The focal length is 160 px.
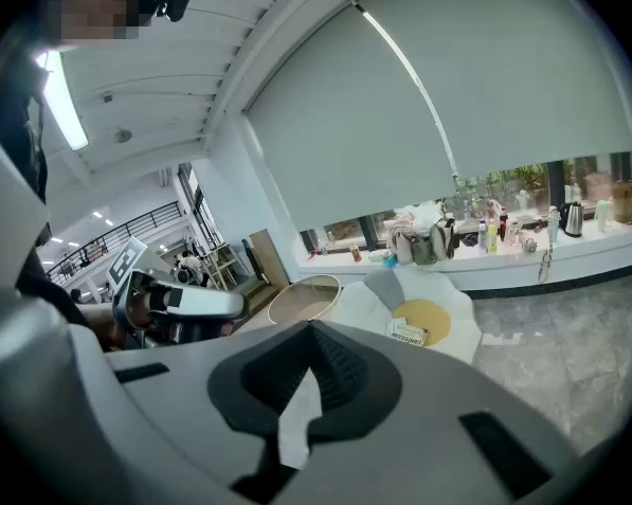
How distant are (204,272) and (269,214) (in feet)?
7.475

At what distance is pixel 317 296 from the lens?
4.939ft

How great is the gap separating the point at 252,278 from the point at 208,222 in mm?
2678

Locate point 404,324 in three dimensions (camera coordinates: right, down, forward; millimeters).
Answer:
(532, 436, 848)

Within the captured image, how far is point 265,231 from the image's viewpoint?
2.125 metres

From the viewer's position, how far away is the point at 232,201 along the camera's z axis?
2.353m

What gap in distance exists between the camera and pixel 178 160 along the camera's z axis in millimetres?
1875

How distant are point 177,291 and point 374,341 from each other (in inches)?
6.63

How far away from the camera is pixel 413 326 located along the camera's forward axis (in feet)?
2.668

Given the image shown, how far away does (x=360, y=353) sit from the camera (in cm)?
6.8

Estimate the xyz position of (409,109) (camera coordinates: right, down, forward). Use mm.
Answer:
(643, -964, 761)

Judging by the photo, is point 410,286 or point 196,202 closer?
point 410,286

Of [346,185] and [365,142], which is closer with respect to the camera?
[365,142]

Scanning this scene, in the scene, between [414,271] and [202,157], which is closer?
[414,271]

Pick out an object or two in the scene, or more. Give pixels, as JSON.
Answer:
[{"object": "book", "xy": [405, 338]}]

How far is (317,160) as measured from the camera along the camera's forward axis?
54.48 inches

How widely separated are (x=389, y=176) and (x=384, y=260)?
0.678m

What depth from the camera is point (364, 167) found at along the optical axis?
1173 mm
